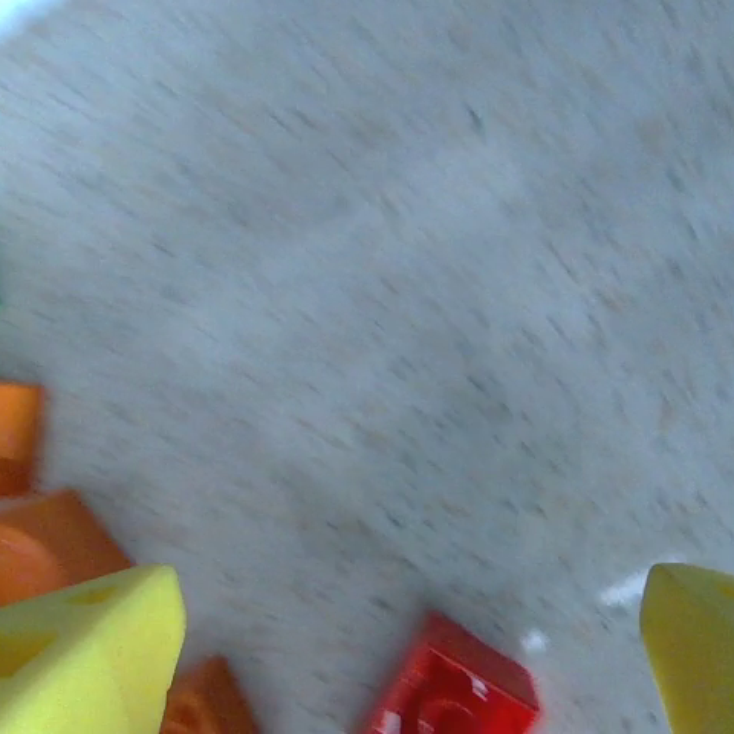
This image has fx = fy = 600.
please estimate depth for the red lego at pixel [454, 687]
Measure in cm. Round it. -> 14 centimeters
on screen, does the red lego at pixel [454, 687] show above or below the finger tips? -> below
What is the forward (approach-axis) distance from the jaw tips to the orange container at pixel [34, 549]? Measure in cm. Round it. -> 4 centimeters
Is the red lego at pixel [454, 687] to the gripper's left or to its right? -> right
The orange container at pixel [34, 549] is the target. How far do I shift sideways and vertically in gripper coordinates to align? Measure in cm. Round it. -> left: 9 centimeters / down: 3 centimeters
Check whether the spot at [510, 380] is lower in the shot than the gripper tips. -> no
